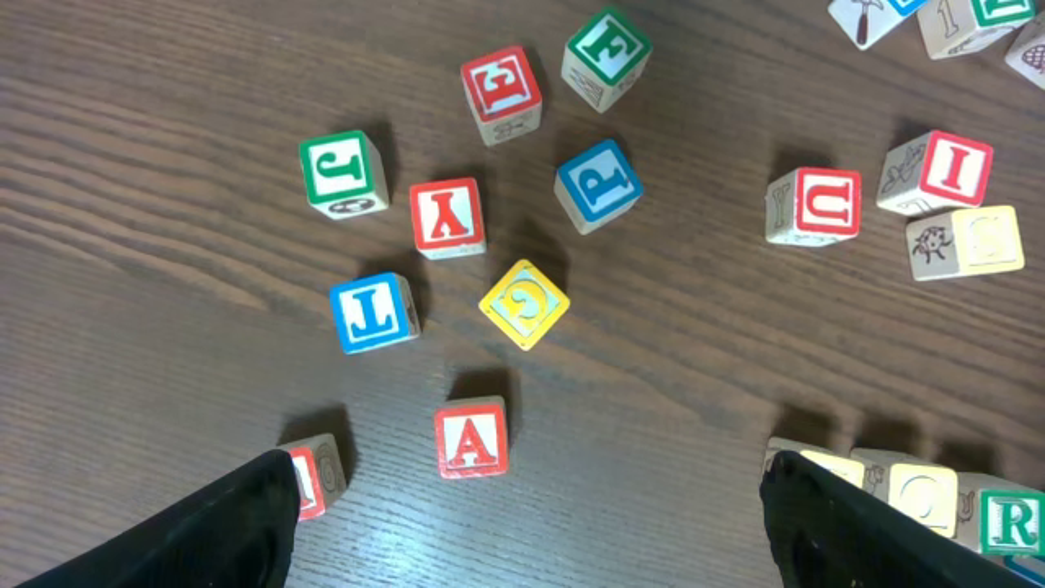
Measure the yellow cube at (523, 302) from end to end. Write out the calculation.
True size ~ 3.0 cm
Opposite edges: (500, 281), (550, 328)
Size in the image = sqrt((550 - 500)**2 + (328 - 281)**2) = 69 px
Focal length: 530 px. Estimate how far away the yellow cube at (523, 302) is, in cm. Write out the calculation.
Distance = focal length * true size / size in the image = 530 * 3.0 / 69 = 23.0 cm
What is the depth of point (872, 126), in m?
0.27
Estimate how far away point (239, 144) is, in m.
0.27
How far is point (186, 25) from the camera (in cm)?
27.2
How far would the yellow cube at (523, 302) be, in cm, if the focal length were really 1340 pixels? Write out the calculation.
Distance = focal length * true size / size in the image = 1340 * 3.0 / 69 = 58.3 cm
